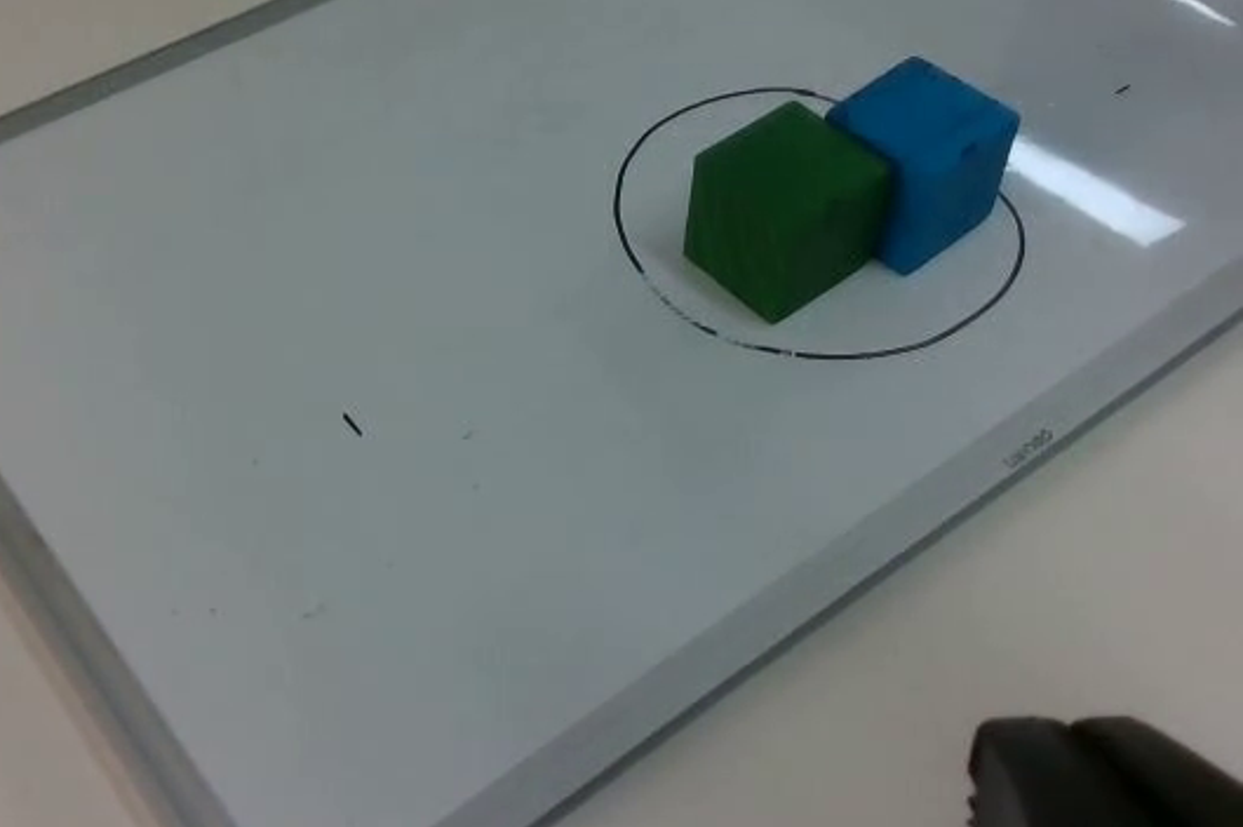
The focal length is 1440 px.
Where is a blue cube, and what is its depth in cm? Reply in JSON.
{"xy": [931, 156], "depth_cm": 51.0}
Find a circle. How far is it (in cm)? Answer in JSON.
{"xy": [844, 353], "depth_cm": 51.7}
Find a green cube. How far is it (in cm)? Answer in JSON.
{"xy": [785, 212], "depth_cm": 49.7}
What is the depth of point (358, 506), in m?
0.480
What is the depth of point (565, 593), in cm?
45.5
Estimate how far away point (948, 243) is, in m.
0.546
